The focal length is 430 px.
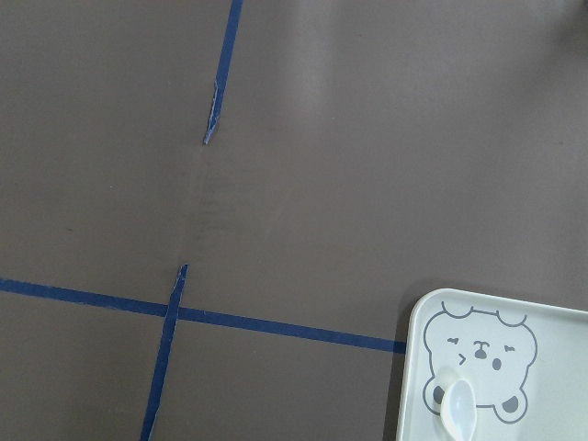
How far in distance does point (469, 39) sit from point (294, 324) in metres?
0.33

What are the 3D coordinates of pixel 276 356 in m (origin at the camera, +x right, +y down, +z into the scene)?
(-0.016, 0.112, 0.361)

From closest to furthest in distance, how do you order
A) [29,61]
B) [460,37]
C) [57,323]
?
[57,323] < [29,61] < [460,37]

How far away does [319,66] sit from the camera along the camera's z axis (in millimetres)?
403

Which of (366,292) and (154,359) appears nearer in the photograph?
(154,359)

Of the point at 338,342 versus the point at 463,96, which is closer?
the point at 338,342

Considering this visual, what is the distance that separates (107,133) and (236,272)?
161 mm

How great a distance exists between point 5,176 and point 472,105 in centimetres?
42.5

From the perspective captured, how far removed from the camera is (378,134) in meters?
0.40

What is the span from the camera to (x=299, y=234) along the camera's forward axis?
0.38 metres

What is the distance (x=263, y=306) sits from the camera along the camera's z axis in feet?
1.20

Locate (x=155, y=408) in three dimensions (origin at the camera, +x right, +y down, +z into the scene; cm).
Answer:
(-11.1, 14.8, 34.2)

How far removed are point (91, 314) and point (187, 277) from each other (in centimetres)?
8.0

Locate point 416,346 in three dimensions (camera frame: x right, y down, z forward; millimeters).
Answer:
(108, 109, 377)

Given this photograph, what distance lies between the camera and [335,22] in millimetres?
411

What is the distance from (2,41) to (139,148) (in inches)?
5.77

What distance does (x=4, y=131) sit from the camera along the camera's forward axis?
351 mm

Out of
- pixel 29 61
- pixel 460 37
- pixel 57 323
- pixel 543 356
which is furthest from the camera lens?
pixel 460 37

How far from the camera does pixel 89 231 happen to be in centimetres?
35.2

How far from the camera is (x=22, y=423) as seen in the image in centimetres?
32.6

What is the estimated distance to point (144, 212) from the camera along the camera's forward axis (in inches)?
14.19

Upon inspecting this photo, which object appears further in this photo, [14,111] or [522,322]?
[522,322]

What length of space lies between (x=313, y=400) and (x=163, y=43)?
338 millimetres
